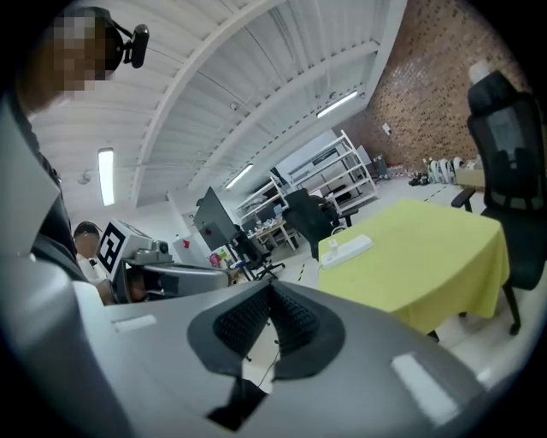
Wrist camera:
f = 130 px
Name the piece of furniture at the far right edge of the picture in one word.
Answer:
Chair
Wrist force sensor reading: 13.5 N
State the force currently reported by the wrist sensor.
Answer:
13.5 N
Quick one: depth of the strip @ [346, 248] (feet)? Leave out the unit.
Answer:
1.6
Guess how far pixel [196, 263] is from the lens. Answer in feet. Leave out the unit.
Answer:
7.4
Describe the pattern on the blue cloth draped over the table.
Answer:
The cloth on the table is plain yellow-green, not blue, and has no obvious pattern.
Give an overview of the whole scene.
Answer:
This is a wide, tilted fisheye view of an indoor workspace with a white arched ceiling, strip lights and a brick wall. A covered table stands among office chairs, with shelving and desks further back. People are visible on the left, and parts of a grey gripper fill the foreground.
